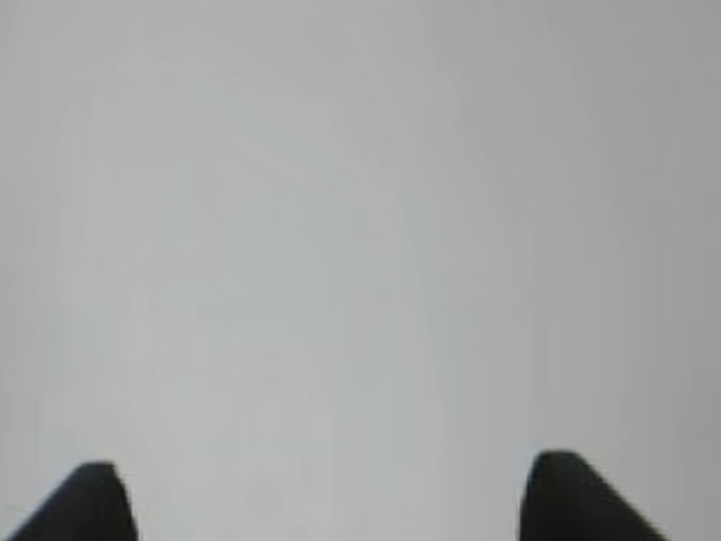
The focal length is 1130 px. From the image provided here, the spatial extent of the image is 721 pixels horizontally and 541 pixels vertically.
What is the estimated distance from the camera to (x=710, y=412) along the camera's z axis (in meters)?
0.303

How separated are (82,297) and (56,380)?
23mm

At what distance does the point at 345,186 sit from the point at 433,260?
1.25 inches

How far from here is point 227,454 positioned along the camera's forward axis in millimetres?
294

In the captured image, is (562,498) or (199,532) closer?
(562,498)

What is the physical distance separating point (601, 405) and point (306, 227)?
93 millimetres

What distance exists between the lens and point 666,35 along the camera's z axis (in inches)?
12.93

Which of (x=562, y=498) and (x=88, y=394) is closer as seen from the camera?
(x=562, y=498)

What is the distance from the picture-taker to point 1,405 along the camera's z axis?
0.294 m

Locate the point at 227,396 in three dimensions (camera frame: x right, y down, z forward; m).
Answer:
(-0.035, 0.033, 0.298)

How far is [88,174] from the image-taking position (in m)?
0.311

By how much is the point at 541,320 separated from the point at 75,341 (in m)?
0.125

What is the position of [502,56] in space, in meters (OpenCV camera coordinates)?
(0.040, -0.060, 0.325)

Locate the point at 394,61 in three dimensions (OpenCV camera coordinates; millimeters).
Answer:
(9, -59, 323)

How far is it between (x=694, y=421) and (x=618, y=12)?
0.387 feet

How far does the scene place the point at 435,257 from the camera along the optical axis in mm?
309

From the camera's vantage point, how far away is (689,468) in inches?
11.76

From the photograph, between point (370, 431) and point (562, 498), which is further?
point (370, 431)

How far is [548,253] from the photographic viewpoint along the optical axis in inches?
12.26

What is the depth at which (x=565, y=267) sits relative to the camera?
0.311 metres

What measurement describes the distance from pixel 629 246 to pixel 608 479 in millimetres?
64
